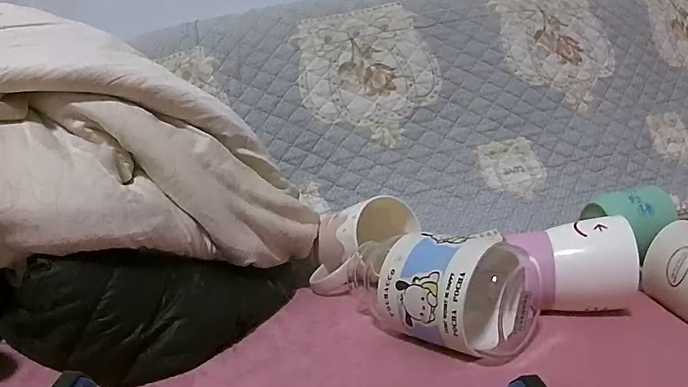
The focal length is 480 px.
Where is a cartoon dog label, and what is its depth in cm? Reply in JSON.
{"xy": [422, 289], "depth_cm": 30.4}
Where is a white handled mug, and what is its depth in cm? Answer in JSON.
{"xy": [378, 219], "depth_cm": 45.2}
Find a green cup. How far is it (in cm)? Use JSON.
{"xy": [649, 208], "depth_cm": 37.6}
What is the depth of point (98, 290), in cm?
32.0
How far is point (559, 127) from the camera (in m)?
0.57
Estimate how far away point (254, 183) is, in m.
0.43
